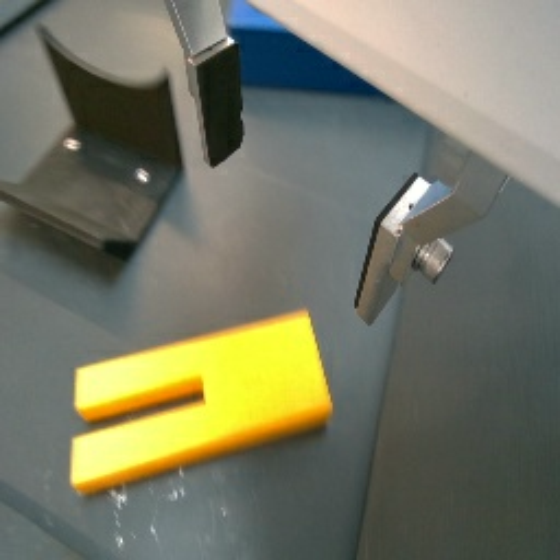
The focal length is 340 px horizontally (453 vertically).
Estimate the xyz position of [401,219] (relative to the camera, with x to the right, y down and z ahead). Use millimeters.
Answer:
(42, -15, 112)

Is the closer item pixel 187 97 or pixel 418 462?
pixel 418 462

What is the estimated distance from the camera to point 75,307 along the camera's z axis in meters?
0.250

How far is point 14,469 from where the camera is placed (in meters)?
0.202

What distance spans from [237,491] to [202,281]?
0.118 metres

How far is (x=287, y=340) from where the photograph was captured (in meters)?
0.225

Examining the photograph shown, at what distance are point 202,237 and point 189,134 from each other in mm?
102

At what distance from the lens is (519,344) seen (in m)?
0.177

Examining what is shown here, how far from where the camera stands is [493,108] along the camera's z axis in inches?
2.41

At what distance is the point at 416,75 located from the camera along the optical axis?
0.223 ft

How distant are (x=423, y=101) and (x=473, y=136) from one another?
0.011m

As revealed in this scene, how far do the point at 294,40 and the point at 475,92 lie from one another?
0.322 meters

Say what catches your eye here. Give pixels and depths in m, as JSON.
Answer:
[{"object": "dark fixture", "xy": [99, 143], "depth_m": 0.317}]

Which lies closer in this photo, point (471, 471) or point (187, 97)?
point (471, 471)

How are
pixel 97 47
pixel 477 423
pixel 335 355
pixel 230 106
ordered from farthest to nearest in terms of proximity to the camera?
pixel 97 47 → pixel 335 355 → pixel 477 423 → pixel 230 106

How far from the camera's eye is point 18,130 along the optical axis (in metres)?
0.331

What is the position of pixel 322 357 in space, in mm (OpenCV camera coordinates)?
(35, 41, 242)

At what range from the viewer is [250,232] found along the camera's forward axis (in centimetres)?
28.8
